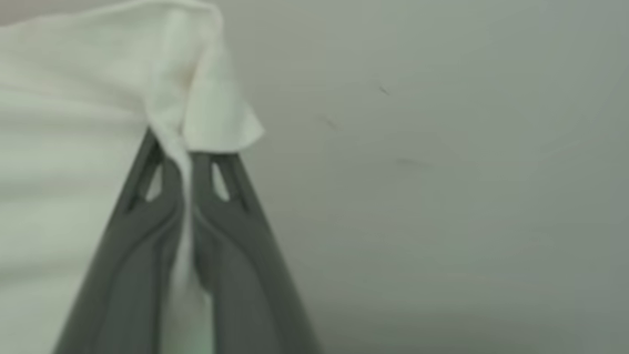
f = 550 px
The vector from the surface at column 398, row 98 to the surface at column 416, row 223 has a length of 4.0 inches.
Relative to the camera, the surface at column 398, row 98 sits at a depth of 11.6 inches.
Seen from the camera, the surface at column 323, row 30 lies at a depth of 10.2 inches.
